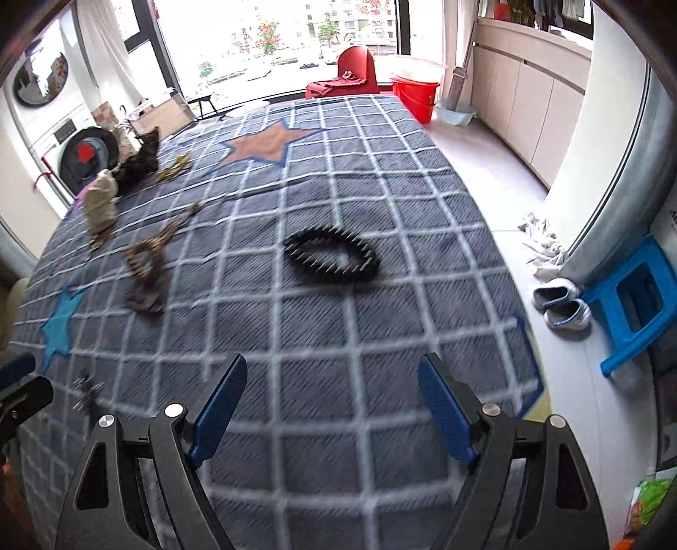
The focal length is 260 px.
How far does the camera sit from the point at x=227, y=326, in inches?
5.8 inches
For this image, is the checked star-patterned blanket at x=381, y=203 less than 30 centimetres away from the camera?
yep
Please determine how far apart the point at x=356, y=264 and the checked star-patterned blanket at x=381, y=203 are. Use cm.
6.3 centimetres
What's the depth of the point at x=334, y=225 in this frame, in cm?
18.2 centimetres
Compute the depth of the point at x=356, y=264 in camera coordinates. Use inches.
6.3 inches
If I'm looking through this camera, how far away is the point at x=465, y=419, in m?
0.066 metres
